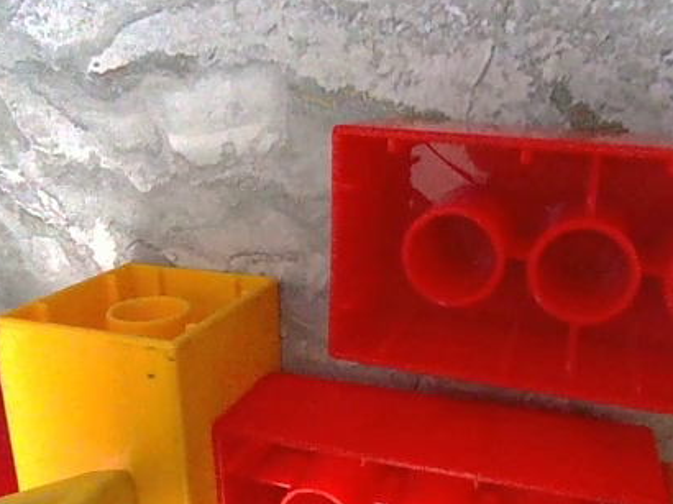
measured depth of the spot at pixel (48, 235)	0.132 meters
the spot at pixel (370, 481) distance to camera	0.096 meters
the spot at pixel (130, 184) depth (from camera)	0.121 meters
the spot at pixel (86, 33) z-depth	0.117 meters
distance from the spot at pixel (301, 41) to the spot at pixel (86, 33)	0.041 meters
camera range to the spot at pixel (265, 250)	0.115 meters
